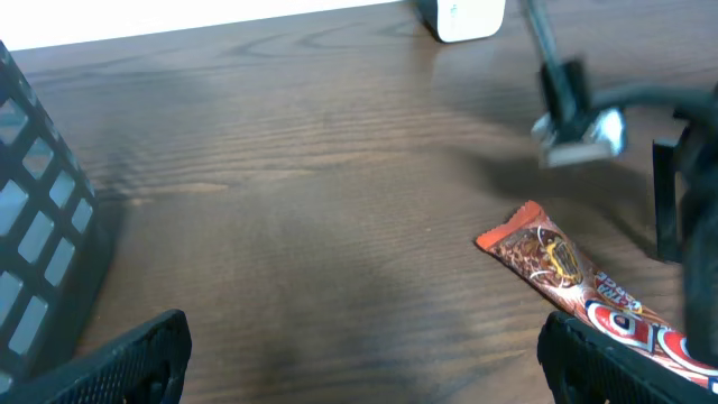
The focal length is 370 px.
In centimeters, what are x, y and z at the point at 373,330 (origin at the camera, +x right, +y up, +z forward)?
(0.7, -7.6, 21.8)

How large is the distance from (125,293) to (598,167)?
376 mm

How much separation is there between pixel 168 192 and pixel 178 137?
0.073 metres

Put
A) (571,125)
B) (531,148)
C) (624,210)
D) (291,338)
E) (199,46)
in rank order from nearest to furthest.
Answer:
(571,125)
(291,338)
(624,210)
(531,148)
(199,46)

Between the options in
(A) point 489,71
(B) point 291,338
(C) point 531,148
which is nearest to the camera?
(B) point 291,338

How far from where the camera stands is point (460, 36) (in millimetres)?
461

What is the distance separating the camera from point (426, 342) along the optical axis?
8.41 inches

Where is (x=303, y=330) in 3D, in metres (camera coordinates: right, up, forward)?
(-0.035, -0.077, 0.219)

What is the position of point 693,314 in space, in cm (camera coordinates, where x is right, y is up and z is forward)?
(13.9, -4.7, 15.1)

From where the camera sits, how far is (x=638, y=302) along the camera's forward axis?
221mm

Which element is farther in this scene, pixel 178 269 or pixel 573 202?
pixel 573 202

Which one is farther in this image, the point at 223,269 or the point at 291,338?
the point at 223,269

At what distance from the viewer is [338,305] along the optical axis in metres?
0.230

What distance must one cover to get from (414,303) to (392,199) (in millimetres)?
89

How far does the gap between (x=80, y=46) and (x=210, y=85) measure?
0.231 m

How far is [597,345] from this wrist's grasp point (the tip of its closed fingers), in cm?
5.4

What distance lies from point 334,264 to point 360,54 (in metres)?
0.300

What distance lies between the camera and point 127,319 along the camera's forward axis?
0.224 m

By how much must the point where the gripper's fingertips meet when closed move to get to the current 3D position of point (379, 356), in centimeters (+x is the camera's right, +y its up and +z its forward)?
(1.1, -5.4, 11.3)

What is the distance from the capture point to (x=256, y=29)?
502mm

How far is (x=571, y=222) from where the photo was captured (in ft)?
0.886

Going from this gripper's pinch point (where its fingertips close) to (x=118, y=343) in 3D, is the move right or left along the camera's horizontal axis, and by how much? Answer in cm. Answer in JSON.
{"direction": "left", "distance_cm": 4.9}

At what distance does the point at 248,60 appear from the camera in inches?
17.45

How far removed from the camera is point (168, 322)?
89 mm

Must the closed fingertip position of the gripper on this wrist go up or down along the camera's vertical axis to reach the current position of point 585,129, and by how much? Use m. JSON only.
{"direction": "up", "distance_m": 0.070}

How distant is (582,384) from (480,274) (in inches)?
6.60

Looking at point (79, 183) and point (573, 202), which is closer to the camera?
point (79, 183)
